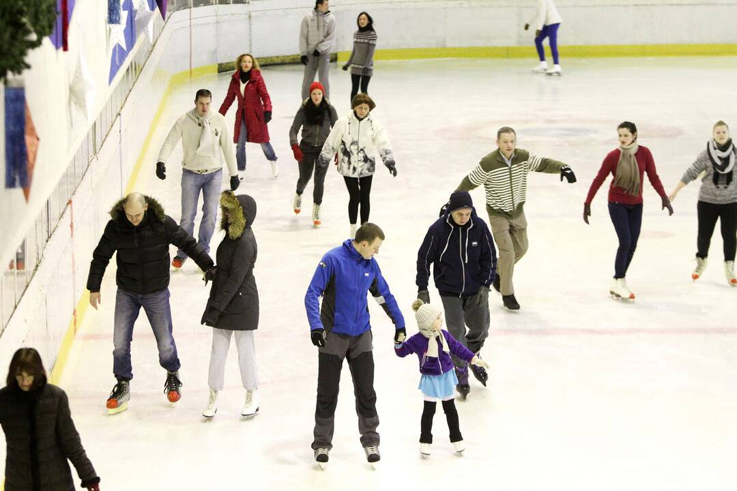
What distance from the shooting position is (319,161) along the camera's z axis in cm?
2142

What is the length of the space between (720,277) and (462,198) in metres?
6.61

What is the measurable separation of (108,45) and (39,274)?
362cm

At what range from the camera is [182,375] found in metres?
15.5

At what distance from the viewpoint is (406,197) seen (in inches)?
1020

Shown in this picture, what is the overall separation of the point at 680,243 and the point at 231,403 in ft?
28.9

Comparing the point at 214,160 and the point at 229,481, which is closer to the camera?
the point at 229,481

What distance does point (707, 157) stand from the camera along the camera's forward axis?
745 inches

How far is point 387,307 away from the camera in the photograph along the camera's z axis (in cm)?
1324

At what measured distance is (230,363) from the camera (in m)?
15.9

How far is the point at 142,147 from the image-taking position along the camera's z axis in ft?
91.0

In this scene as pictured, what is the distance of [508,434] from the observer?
13.6 meters

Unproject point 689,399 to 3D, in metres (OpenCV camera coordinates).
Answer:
(2.01, 0.97, 14.62)

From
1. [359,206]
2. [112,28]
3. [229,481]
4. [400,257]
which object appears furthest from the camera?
[359,206]

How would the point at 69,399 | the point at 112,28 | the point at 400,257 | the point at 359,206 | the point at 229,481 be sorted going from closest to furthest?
1. the point at 229,481
2. the point at 69,399
3. the point at 112,28
4. the point at 400,257
5. the point at 359,206

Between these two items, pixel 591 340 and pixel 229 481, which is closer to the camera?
pixel 229 481

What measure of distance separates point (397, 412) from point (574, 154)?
1630 cm

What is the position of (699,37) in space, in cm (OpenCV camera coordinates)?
(710, -447, 5012)

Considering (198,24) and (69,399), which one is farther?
(198,24)

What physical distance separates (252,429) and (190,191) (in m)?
6.16

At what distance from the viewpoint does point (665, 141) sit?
3172cm

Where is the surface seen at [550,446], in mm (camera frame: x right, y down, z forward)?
(1035, 1144, 13289)

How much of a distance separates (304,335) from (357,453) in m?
3.95
